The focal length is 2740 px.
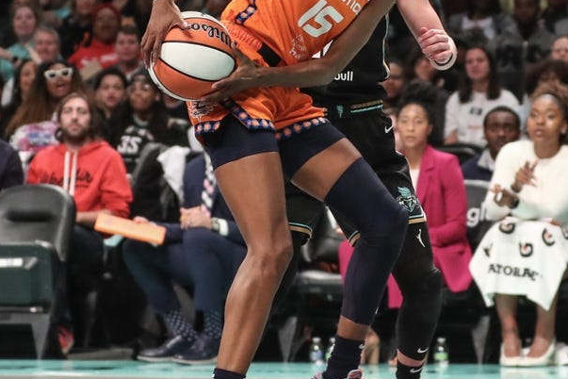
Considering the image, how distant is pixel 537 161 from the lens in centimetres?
1619

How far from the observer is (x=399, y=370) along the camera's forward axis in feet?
30.4

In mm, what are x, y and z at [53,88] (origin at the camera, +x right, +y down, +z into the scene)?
(-1594, -700, 18972)

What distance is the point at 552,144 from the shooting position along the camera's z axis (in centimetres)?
1625

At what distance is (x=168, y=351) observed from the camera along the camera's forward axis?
16.7 metres

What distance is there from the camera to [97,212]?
17479 millimetres

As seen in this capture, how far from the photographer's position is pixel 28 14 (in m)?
22.4

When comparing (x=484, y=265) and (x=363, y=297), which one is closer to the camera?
(x=363, y=297)

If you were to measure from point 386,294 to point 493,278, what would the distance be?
62 cm

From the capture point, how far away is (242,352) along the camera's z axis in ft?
25.4

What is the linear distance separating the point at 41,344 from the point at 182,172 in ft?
5.11

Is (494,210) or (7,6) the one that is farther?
(7,6)

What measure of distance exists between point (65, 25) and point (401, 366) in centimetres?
1389

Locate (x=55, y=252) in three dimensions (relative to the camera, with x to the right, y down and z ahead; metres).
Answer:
(-1.41, 0.39, 16.90)

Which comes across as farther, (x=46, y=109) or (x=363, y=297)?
(x=46, y=109)

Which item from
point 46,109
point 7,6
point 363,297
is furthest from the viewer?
point 7,6

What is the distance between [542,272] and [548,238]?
233 mm

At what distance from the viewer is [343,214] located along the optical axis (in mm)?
8352

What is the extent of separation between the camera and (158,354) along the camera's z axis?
16.7 meters

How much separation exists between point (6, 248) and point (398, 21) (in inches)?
257

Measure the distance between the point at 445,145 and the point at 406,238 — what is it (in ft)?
29.4

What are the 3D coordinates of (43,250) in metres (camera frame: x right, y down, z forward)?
(-1.47, 0.37, 16.81)

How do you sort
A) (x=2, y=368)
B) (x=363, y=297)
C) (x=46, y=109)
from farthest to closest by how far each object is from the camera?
(x=46, y=109) → (x=2, y=368) → (x=363, y=297)
